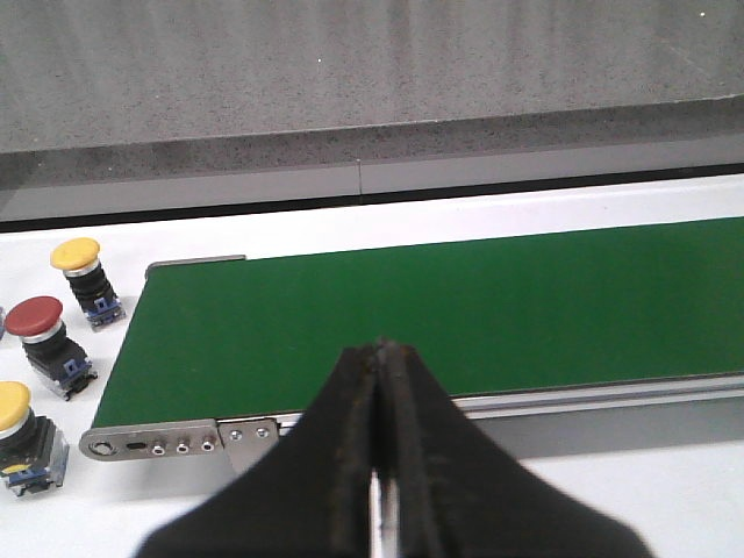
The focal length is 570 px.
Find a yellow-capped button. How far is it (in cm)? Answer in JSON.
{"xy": [76, 255], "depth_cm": 46.1}
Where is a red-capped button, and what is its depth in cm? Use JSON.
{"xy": [36, 316], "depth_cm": 40.5}
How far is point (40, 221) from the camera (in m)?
0.626
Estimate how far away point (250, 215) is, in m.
0.624
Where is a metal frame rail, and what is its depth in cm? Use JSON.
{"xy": [174, 438], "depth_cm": 33.5}
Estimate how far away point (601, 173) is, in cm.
62.5
